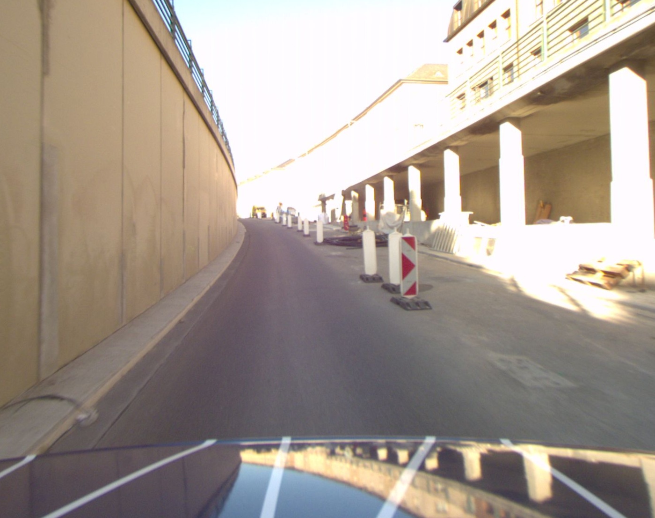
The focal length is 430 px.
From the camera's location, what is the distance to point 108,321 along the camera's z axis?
530cm

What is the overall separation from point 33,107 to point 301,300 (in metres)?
6.06

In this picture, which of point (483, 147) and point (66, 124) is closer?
point (66, 124)

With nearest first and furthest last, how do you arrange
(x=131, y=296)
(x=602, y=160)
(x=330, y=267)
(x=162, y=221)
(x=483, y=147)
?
(x=131, y=296)
(x=162, y=221)
(x=330, y=267)
(x=602, y=160)
(x=483, y=147)

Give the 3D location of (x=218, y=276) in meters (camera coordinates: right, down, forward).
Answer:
(-3.08, 0.45, 11.55)

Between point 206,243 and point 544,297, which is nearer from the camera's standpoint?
point 544,297

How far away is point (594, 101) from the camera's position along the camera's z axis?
1124 centimetres

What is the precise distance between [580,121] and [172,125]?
11.8 metres

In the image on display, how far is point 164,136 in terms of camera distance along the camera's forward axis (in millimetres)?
7775

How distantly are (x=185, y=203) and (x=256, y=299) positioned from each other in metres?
2.87

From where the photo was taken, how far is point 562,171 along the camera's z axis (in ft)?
58.4

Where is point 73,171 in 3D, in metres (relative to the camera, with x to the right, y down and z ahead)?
(-2.76, -0.94, 4.27)

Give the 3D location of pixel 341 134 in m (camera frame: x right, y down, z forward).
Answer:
(1.80, -20.92, 70.63)

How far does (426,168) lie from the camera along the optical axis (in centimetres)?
2302

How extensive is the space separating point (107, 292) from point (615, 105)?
9.73 m

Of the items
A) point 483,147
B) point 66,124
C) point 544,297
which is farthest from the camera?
point 483,147

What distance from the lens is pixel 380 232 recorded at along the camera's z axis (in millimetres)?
25290

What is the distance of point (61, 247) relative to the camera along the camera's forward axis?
410 cm

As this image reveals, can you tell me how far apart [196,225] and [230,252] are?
678 cm

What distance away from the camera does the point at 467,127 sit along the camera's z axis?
1409cm

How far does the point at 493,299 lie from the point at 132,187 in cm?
674

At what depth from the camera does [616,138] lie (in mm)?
8781

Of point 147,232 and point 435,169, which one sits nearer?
point 147,232
